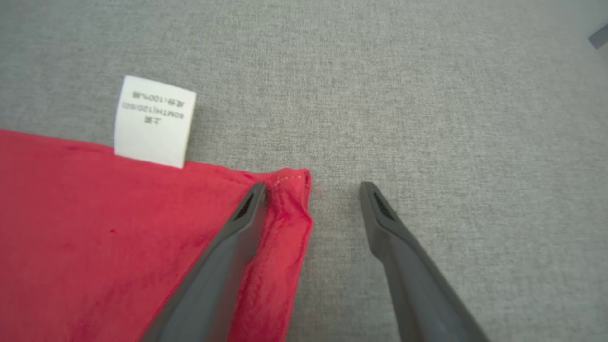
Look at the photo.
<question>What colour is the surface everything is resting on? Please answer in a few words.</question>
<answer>Plain grey</answer>
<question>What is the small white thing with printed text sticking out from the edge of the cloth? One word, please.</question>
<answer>Label</answer>
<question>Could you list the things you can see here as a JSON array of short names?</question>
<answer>["fabric item", "printed tag", "gripper fingers", "textured surface"]</answer>
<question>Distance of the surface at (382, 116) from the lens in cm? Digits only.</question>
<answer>12.2</answer>
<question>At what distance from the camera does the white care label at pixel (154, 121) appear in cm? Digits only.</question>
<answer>9.4</answer>
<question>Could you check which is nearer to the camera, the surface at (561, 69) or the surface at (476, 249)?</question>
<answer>surface at (476, 249)</answer>
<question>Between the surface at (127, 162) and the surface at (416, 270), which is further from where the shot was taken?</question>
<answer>surface at (127, 162)</answer>
